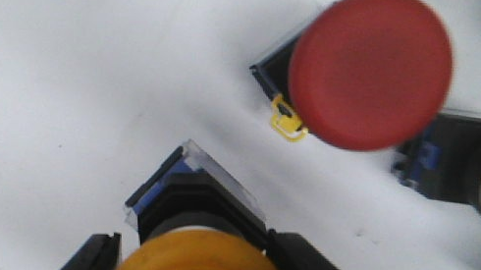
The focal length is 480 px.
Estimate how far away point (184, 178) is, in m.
0.14
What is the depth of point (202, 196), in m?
0.13
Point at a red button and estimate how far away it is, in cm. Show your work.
Position in the image: (371, 65)
Edges: (289, 70), (452, 70)
Apparent size = 452 - 289 = 163 px
Actual size ≈ 3.8 cm
Distance from the camera = focal length · actual size / apparent size = 480 · 3.8 / 163 = 11.2 cm
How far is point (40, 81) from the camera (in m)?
0.20
